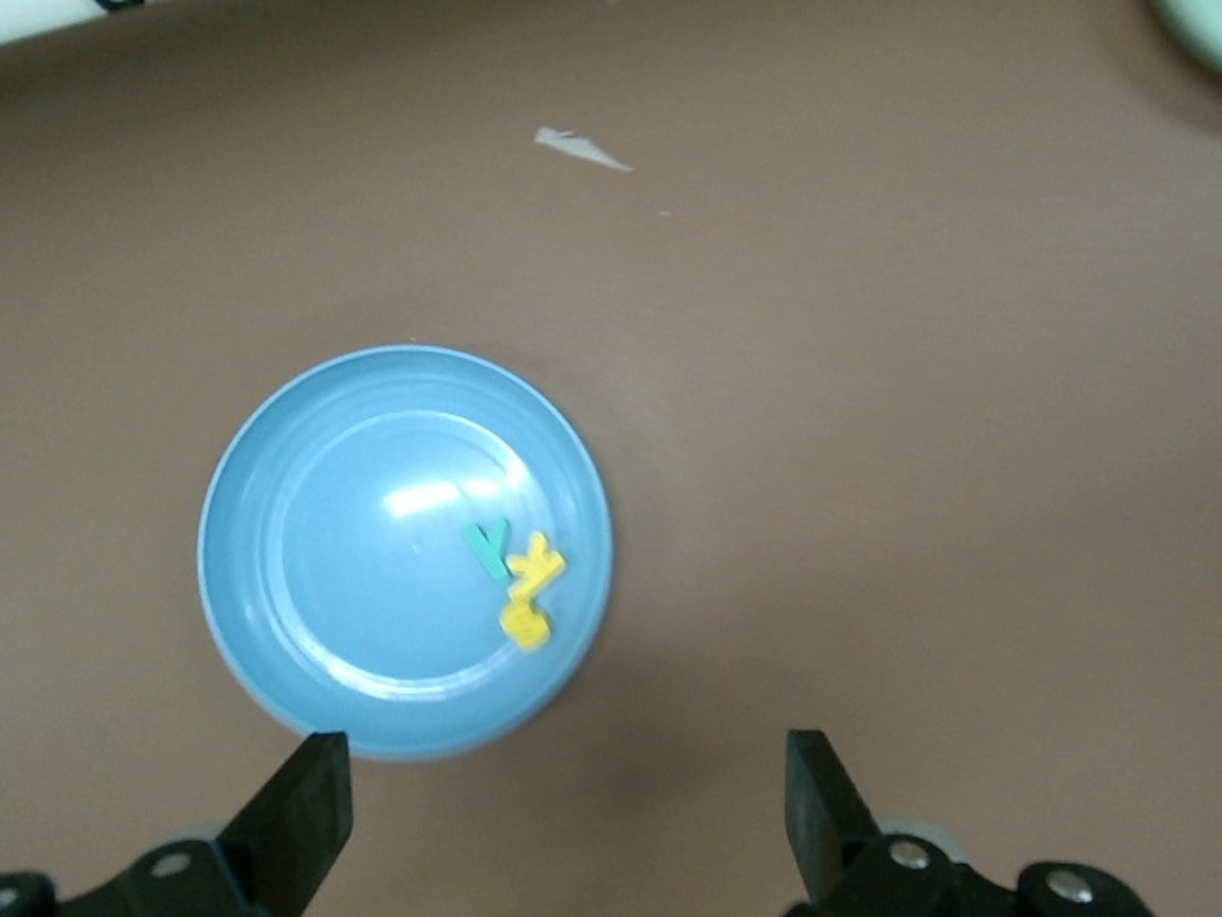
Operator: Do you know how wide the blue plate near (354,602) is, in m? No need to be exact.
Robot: 0.20
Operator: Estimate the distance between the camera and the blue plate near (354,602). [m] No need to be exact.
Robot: 0.37
